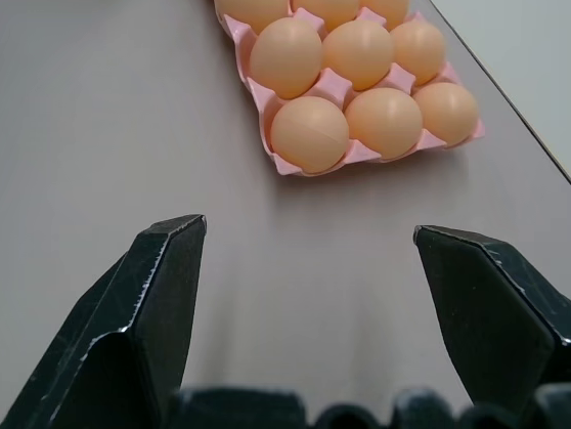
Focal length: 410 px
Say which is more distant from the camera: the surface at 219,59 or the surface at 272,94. The surface at 219,59.
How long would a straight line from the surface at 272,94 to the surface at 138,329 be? 0.180 m.
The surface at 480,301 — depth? 0.075 m.
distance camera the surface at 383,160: 0.227 m.
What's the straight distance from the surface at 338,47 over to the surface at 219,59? 0.078 m.
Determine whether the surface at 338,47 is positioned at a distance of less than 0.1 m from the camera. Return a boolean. False
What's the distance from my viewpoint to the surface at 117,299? 0.062 m.
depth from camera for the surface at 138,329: 0.059 m.
